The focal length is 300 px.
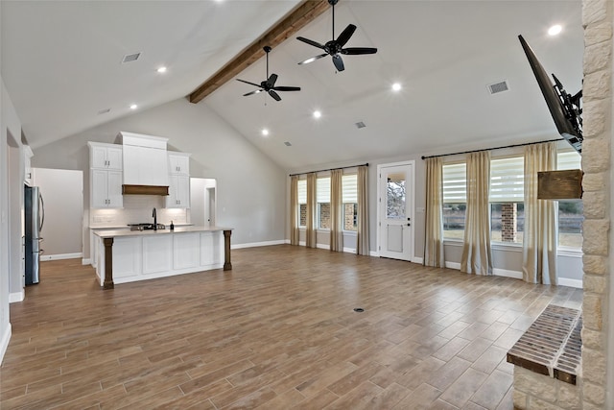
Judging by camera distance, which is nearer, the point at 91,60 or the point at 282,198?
the point at 91,60

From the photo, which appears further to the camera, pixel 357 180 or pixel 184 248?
pixel 357 180

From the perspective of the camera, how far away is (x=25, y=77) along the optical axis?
9.62 ft

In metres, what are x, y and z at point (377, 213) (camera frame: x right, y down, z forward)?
(1.88, 0.23, 8.08)

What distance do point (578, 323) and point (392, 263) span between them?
467cm

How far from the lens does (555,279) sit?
202 inches

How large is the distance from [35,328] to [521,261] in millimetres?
7361

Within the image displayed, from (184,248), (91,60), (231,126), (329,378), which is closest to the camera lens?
(329,378)

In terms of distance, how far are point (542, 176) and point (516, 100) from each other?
150 inches

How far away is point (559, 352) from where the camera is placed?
6.63ft

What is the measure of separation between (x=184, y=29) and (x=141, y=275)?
4.10 meters

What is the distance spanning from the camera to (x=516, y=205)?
18.9 ft

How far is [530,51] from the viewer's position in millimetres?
1993

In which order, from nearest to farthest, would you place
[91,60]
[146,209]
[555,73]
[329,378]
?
[329,378] < [91,60] < [555,73] < [146,209]

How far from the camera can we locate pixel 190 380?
233 centimetres

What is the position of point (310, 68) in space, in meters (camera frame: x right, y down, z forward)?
(0.07, -2.67, 5.93)

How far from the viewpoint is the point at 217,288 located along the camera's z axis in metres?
4.91

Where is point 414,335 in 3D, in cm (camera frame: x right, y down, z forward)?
(112, 135, 314)

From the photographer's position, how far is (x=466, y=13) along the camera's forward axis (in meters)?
3.88

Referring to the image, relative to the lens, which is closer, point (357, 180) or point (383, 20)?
point (383, 20)

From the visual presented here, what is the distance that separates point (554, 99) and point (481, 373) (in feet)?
6.95

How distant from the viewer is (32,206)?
511 centimetres

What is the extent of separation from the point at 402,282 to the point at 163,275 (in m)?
4.36
